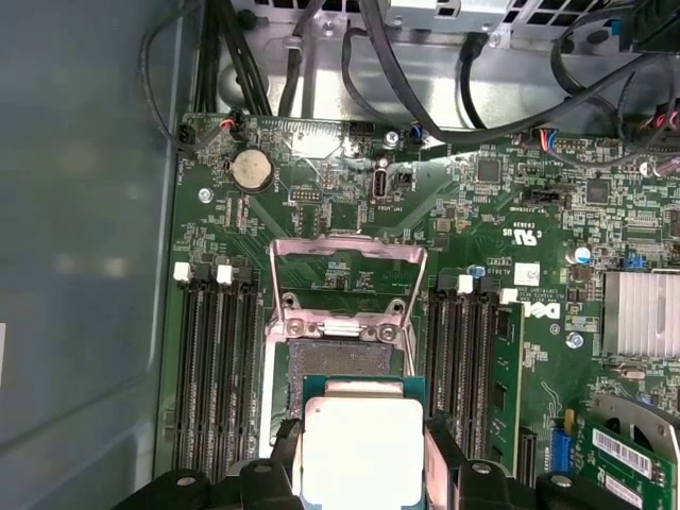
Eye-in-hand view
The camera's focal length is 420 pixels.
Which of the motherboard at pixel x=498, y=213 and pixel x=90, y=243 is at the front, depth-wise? Pixel x=90, y=243.
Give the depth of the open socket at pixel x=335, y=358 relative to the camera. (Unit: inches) Roughly 8.3 inches.
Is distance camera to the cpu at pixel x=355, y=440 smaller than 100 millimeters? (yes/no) No.
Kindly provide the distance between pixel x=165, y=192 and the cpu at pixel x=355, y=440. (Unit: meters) Roughly 0.150 meters.
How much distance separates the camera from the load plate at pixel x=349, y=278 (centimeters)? Roughly 21.8 centimeters.
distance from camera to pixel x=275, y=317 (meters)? Roughly 0.213 meters.
